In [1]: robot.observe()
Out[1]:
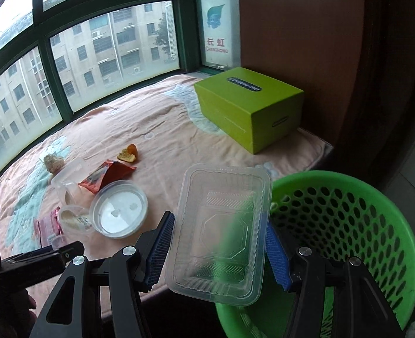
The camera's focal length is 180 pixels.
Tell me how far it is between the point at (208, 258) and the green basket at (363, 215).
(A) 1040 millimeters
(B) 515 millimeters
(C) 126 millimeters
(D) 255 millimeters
D
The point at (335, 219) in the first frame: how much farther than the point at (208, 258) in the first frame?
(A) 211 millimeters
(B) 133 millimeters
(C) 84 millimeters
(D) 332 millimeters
B
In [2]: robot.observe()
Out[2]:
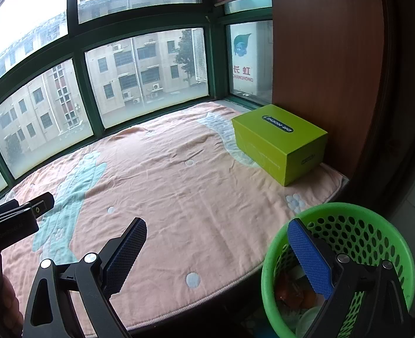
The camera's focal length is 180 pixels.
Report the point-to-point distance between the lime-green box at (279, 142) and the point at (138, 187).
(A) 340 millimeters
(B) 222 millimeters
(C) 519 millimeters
A
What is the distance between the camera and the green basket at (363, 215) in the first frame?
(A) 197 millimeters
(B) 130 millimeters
A
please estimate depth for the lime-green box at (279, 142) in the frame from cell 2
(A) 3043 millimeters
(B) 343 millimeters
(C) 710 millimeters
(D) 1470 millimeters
B
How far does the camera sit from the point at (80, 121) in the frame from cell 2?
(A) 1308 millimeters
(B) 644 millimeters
B
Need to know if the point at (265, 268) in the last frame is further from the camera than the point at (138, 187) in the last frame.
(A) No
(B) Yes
A
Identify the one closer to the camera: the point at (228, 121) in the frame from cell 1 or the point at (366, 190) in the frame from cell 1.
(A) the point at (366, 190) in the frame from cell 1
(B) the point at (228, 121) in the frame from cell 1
A
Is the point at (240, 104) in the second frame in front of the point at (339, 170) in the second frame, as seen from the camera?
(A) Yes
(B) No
B
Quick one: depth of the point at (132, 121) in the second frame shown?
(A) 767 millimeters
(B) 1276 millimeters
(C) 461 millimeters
A
